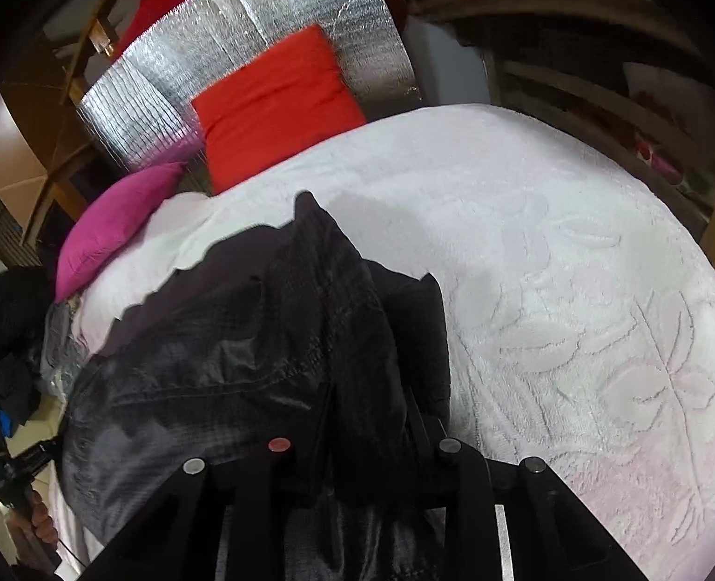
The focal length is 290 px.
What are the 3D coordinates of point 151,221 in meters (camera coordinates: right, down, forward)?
(-0.430, -0.155, 0.475)

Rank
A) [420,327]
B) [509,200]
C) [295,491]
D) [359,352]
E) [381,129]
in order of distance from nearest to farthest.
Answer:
1. [295,491]
2. [359,352]
3. [420,327]
4. [509,200]
5. [381,129]

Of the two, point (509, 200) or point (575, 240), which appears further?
point (509, 200)

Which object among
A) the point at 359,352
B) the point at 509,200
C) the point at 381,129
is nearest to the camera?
the point at 359,352

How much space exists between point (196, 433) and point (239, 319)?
6.8cm

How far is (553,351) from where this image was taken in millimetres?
132

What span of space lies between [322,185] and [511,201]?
0.221 meters

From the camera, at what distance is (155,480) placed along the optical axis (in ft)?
0.320

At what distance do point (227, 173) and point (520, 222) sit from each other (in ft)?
1.939

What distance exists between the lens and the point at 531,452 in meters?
0.106

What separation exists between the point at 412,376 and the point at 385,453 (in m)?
0.043

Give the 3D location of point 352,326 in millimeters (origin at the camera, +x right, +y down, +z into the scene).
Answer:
(-2, 14, 115)

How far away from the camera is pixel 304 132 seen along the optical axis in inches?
20.44

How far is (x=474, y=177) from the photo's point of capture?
250 millimetres

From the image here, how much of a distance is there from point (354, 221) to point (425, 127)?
0.238 meters

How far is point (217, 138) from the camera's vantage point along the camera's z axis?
0.572 m

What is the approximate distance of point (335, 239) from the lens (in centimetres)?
15.8

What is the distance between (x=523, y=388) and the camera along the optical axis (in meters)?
0.128

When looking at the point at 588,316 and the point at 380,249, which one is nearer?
the point at 588,316

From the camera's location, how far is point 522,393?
4.98 inches

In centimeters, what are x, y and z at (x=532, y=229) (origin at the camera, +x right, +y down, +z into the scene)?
(13.4, -5.0, 18.9)

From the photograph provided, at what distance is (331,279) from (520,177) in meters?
0.219

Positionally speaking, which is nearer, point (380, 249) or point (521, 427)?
point (521, 427)
